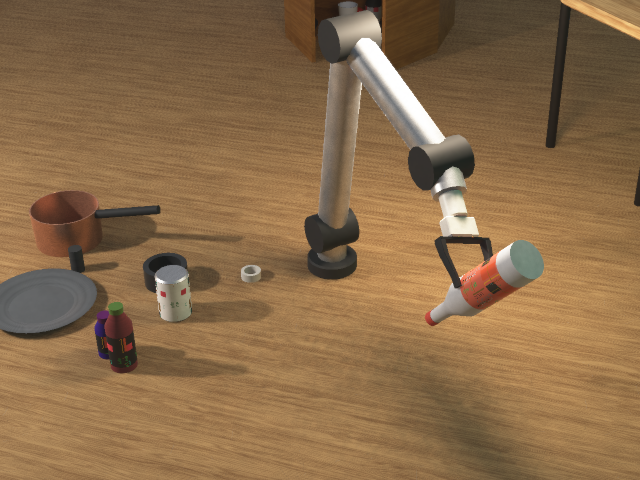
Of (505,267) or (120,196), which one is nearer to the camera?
(505,267)

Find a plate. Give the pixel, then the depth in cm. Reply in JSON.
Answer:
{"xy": [44, 300], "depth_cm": 239.0}

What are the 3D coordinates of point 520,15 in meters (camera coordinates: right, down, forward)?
(0.760, -0.850, 3.927)

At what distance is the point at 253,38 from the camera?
148.63 inches

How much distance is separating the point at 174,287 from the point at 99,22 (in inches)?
78.40

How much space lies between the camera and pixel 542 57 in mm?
3575

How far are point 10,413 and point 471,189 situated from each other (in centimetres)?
135.1

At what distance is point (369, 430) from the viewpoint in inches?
79.06

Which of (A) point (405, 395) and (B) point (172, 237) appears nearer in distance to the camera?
(A) point (405, 395)

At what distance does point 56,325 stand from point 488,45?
2.022 m

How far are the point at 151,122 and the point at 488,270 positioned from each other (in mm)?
1611

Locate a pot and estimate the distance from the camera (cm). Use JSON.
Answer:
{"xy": [72, 211], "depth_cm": 267.1}

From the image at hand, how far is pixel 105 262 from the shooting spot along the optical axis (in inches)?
99.57

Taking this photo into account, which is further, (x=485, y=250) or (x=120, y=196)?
(x=120, y=196)

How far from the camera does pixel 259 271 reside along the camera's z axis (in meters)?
2.449

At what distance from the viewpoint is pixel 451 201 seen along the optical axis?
2001 millimetres

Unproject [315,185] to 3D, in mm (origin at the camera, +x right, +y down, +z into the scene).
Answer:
(-12, -149, 2837)

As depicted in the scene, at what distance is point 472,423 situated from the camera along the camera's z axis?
2.020 m

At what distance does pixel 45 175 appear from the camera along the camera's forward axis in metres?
2.913
